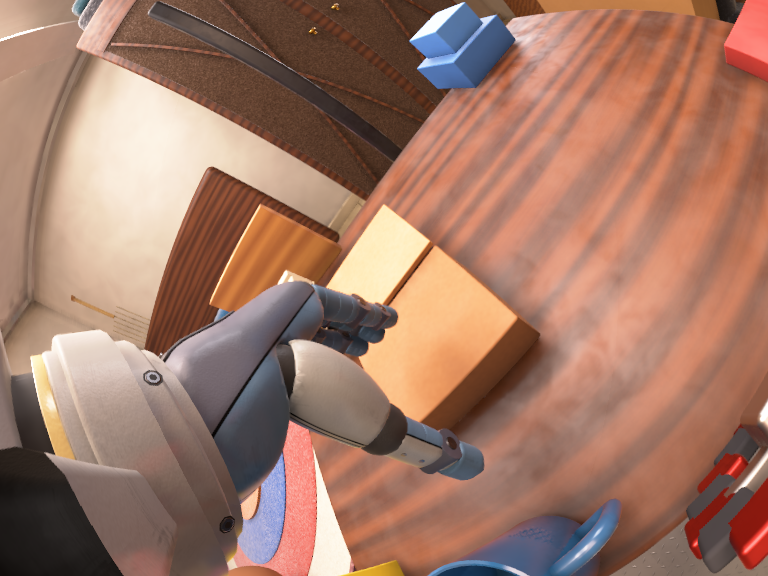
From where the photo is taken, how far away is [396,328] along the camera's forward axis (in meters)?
0.26

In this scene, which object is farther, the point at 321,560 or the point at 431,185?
the point at 321,560

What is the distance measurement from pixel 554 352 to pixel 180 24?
3.279 ft

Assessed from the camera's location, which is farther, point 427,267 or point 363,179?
point 363,179

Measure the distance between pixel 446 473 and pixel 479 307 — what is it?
0.13m

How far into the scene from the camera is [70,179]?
1289mm

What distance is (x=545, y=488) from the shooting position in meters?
0.15

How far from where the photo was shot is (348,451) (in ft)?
1.03

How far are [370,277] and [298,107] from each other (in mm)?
1190

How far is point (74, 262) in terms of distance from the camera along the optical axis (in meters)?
1.60

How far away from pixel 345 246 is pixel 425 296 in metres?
0.28

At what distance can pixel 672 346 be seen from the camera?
12.6 centimetres

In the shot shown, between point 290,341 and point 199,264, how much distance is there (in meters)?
1.90

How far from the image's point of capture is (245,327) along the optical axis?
0.07 meters

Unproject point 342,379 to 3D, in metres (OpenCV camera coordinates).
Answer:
(-0.011, 0.025, 0.079)

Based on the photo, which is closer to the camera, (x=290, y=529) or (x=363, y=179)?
(x=290, y=529)

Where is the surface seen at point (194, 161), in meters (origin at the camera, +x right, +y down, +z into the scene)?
(-1.396, -0.932, 1.753)

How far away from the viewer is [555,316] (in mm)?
203

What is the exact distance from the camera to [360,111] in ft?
4.03

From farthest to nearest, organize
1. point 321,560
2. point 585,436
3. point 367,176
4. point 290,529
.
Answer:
1. point 367,176
2. point 290,529
3. point 321,560
4. point 585,436

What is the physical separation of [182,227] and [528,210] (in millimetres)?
1813

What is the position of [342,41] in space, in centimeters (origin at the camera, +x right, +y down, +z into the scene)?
(-18.7, -111.1, 101.4)

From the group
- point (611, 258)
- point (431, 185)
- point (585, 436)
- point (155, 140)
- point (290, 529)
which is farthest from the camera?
point (155, 140)
